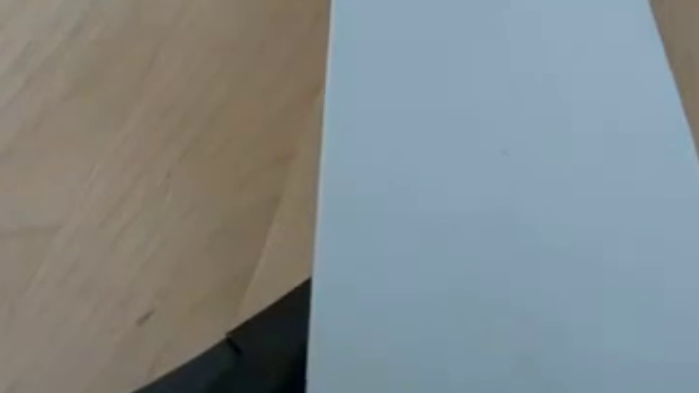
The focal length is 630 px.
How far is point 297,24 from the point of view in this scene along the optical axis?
0.165 m

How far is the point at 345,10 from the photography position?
10.0cm

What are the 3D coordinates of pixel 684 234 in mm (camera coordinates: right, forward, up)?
(43, 74, -5)

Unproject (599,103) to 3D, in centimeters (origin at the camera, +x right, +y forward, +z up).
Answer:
(3.6, 8.6, 1.4)

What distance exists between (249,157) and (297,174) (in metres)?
0.012

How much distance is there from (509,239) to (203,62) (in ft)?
0.355

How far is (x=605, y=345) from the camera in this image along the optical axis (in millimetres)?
69

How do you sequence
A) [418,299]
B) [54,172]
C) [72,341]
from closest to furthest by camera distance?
[418,299], [72,341], [54,172]

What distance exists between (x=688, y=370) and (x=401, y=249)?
0.119 feet

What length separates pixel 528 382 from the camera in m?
0.068

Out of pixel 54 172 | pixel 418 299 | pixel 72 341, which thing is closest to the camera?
pixel 418 299

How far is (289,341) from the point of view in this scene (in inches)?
2.99

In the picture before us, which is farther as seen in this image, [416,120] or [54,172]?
[54,172]

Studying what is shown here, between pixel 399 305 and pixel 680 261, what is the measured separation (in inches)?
1.39

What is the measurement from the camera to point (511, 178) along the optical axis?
0.081 meters

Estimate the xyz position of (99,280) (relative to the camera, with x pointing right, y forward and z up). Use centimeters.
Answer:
(-4.9, 13.4, -1.7)

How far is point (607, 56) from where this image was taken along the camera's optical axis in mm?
90

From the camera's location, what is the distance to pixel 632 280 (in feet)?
0.237

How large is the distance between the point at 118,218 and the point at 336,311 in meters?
0.081

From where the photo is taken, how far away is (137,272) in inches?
5.28

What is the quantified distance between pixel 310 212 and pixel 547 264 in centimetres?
7.0

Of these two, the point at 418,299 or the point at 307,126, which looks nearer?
the point at 418,299

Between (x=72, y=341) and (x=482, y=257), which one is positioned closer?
(x=482, y=257)
